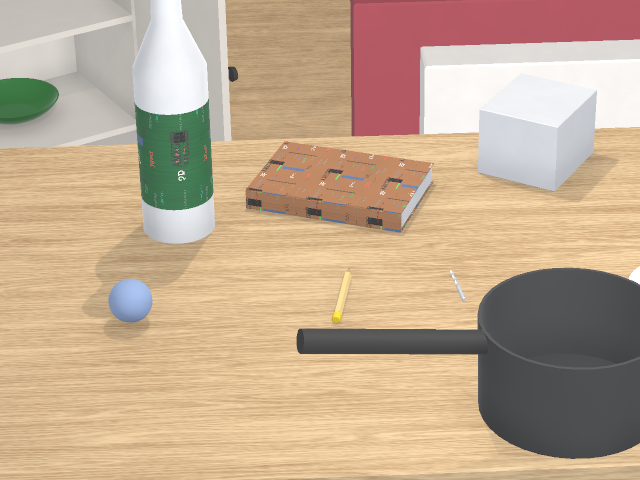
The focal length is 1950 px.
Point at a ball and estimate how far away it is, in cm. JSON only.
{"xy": [130, 300], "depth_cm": 188.7}
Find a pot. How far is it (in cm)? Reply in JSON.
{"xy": [545, 333], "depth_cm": 183.3}
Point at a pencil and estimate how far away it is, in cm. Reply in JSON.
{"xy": [341, 297], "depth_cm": 193.2}
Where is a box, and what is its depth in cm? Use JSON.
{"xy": [536, 131], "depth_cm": 210.8}
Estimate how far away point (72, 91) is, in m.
3.96
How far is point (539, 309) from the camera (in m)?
1.82
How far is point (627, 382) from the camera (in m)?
1.68
